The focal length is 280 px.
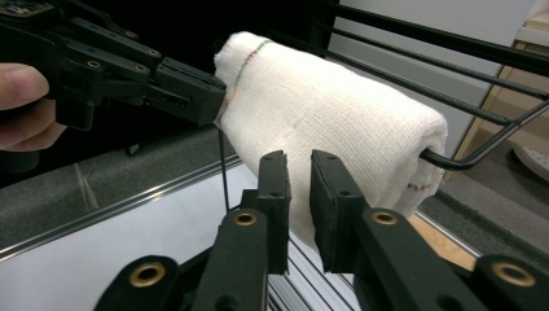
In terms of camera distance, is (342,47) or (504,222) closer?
(504,222)

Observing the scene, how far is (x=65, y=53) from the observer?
5.01 inches

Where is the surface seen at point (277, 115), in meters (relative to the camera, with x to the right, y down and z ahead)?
(0.002, -0.022, 0.156)

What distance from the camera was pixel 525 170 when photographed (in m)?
1.470

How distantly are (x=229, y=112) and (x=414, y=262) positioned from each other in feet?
0.486

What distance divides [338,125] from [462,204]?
145.5cm

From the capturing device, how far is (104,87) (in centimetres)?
13.7

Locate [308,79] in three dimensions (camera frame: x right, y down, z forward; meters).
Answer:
(0.019, -0.040, 0.150)

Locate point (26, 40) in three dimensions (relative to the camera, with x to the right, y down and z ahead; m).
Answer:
(-0.107, -0.050, 0.121)

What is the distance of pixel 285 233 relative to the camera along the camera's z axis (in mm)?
78

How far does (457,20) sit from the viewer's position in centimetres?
107.0

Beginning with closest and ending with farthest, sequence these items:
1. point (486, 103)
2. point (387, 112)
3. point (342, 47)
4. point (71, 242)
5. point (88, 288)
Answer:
point (387, 112) < point (88, 288) < point (71, 242) < point (486, 103) < point (342, 47)

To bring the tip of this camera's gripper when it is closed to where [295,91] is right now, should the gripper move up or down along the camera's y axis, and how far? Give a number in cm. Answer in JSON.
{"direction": "up", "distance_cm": 4.1}

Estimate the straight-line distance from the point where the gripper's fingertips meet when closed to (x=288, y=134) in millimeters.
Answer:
41

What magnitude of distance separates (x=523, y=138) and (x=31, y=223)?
1.998m

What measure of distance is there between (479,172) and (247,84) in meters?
1.678

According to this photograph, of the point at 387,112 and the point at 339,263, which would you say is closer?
the point at 339,263

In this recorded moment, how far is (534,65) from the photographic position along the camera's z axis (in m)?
0.724

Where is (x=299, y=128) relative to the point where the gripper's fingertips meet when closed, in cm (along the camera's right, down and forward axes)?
(0.4, -2.0, 3.2)

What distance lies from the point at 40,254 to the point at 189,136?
4.339 ft

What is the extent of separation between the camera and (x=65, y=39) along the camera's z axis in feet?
0.471

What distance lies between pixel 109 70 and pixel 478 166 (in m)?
1.789

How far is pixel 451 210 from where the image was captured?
49.32 inches

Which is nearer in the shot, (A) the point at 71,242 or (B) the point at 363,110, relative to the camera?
(B) the point at 363,110

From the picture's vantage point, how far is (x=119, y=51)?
0.168m

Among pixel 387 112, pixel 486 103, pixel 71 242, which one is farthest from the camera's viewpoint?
pixel 486 103

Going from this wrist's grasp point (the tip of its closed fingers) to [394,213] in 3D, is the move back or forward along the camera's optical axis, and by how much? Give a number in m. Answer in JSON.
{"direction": "back", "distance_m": 0.042}
